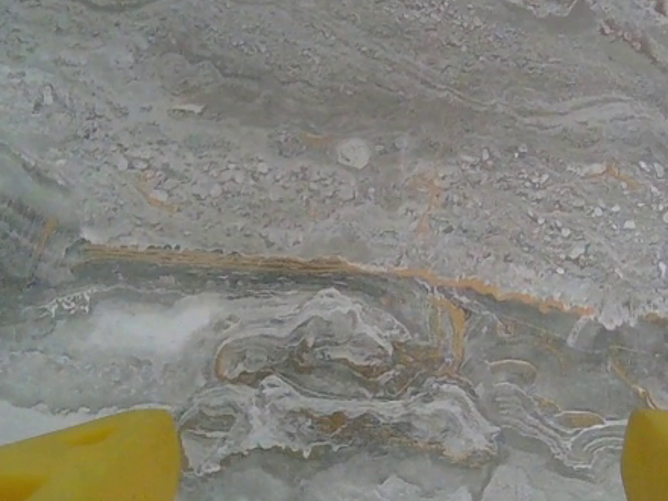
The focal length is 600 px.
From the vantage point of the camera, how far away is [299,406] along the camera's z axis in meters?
0.19

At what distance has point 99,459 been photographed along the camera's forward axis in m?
0.08

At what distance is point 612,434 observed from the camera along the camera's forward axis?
193 millimetres

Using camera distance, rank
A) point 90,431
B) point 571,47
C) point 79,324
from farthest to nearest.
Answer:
point 571,47
point 79,324
point 90,431

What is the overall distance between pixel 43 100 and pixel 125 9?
1.50 inches

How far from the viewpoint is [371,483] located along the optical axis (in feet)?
0.61

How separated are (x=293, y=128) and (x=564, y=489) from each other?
5.76 inches

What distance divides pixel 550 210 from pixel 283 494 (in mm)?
125

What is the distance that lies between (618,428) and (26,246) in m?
0.20

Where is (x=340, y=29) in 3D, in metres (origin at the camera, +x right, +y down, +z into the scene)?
(0.002, -0.074, 0.196)

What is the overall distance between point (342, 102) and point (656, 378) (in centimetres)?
14.2

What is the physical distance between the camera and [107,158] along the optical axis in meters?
0.19

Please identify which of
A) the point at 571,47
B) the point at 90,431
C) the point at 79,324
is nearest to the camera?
the point at 90,431

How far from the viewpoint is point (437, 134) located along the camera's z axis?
0.644 ft

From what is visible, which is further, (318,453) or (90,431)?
(318,453)

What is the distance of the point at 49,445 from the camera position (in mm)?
87

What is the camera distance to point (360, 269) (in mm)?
191

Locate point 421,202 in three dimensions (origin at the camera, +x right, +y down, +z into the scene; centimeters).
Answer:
(2.9, -1.6, 19.4)

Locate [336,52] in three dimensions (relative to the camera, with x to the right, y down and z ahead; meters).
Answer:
(0.001, -0.066, 0.196)

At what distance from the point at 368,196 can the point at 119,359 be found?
0.09 m

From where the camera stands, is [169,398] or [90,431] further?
[169,398]

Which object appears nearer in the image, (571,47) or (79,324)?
(79,324)

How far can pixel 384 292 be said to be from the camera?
191 mm
